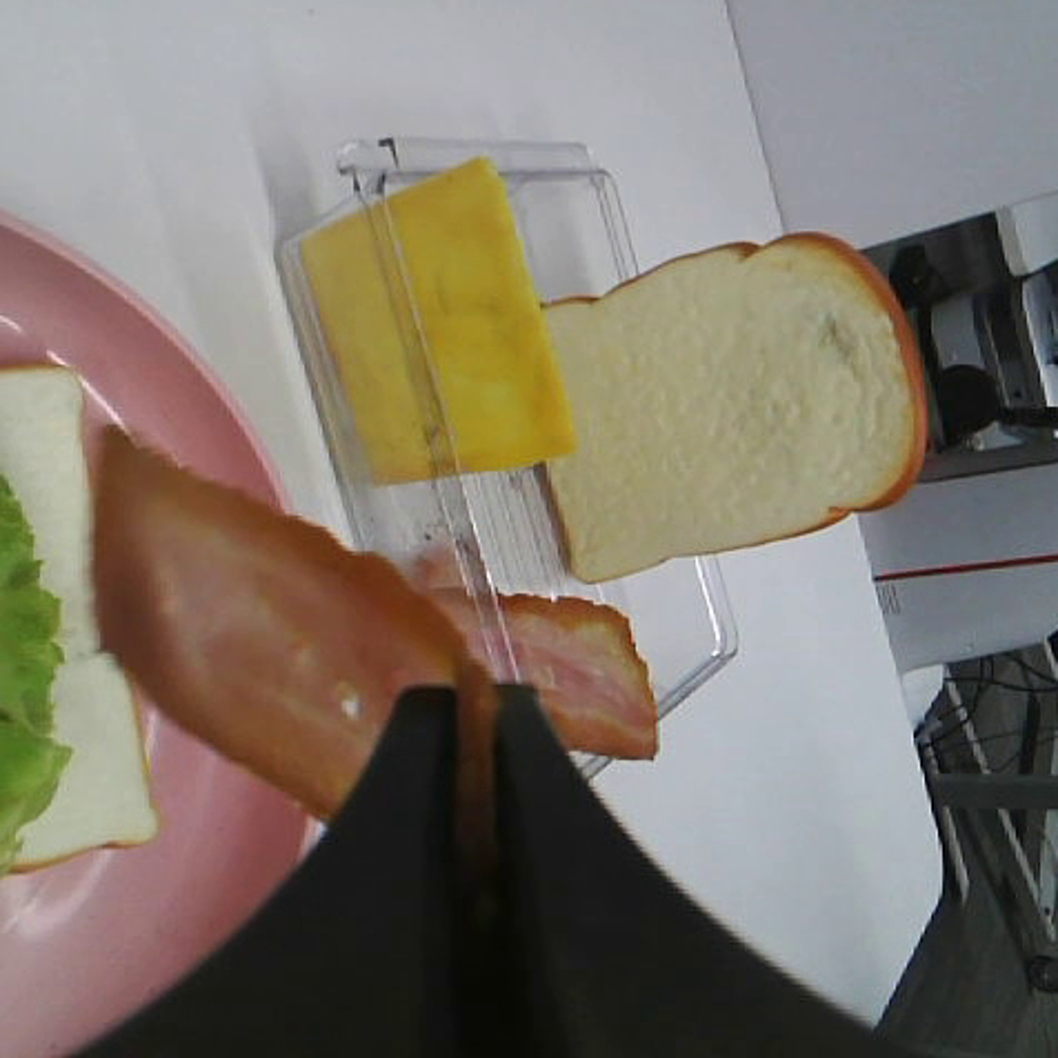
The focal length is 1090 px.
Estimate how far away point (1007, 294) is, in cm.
306.1
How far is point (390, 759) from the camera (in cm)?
9.8
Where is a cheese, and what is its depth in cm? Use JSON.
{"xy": [454, 230], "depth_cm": 28.8}
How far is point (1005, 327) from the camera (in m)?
3.085
